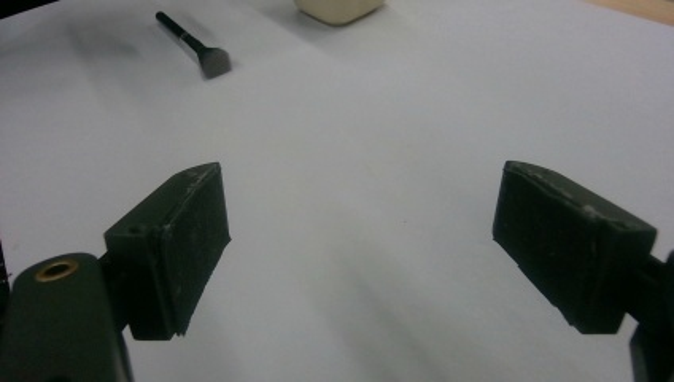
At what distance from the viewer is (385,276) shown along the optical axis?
0.569 feet

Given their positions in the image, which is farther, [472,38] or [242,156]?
[472,38]

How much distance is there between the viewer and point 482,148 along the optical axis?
0.222 m

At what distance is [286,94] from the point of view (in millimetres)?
279

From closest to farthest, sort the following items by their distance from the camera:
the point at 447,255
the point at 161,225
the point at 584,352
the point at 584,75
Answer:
the point at 161,225 < the point at 584,352 < the point at 447,255 < the point at 584,75

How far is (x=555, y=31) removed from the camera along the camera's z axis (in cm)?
30.5

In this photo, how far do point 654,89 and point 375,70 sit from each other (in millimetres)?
199

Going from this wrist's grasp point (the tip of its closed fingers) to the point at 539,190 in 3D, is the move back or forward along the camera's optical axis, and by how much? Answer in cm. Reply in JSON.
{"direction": "back", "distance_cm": 3.1}

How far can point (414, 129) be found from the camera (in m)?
0.240

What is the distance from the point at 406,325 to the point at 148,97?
0.275m

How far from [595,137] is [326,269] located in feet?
0.624

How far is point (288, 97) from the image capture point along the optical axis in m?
0.276

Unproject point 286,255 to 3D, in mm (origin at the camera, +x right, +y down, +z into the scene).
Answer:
(-27, 35, 187)

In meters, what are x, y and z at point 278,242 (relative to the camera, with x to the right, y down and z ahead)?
(-0.032, 0.029, 0.193)

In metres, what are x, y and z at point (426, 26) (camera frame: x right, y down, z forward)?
(0.087, -0.157, 0.329)

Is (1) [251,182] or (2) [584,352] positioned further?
(1) [251,182]

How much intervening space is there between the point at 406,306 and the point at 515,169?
96mm

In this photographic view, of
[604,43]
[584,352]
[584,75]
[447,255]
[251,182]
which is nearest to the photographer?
[584,352]

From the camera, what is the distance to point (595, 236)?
69 millimetres

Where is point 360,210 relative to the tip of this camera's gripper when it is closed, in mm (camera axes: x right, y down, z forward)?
(5, 5, 88)

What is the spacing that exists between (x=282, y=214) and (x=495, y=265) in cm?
11.8

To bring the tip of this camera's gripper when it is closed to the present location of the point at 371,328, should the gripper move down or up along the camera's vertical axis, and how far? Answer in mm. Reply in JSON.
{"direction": "down", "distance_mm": 56}

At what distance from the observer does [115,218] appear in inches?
8.43

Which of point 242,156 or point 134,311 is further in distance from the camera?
point 242,156

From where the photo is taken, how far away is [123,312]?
6.9 cm

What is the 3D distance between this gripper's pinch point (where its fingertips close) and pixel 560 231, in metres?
0.055

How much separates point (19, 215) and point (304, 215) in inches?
7.40
